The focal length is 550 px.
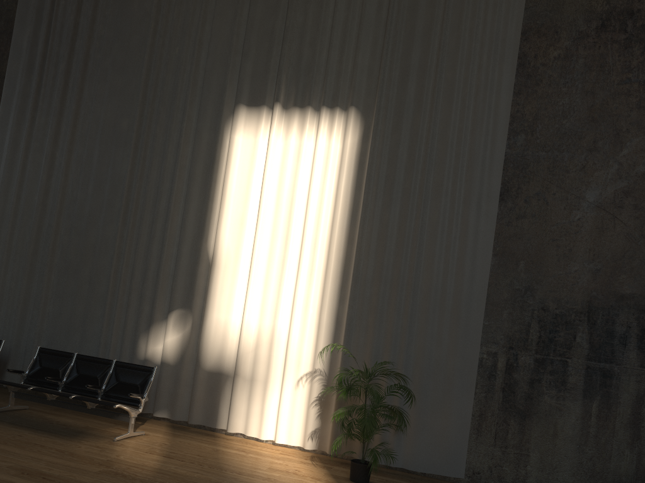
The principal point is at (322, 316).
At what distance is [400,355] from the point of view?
263 inches

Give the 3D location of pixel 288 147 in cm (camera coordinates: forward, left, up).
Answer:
(728, 45, 222)

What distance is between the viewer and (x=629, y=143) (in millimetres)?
6270

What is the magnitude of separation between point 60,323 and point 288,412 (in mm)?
3753

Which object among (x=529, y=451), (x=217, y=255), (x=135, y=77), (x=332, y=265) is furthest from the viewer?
(x=135, y=77)

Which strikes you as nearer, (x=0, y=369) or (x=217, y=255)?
(x=217, y=255)

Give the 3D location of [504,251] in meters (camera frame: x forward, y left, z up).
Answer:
(6.58, -2.17, 0.77)

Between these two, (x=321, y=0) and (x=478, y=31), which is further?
(x=321, y=0)

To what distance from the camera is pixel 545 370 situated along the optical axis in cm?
636

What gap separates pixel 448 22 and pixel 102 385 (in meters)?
6.19

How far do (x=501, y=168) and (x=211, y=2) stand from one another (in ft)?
15.6

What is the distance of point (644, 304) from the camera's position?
6.11 meters

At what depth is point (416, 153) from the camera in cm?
677

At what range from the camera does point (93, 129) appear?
323 inches

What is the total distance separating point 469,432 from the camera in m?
6.54

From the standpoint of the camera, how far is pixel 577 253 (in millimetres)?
6343

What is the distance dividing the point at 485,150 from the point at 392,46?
6.02 feet

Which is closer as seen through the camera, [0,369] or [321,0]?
[321,0]

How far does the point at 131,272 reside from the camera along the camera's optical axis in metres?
7.85

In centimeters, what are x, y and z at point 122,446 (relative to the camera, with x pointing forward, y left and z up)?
(602, 218, -142)

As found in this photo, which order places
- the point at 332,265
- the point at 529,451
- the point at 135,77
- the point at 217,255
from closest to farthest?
the point at 529,451 → the point at 332,265 → the point at 217,255 → the point at 135,77

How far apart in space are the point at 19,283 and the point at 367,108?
579 centimetres

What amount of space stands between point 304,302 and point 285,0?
413cm
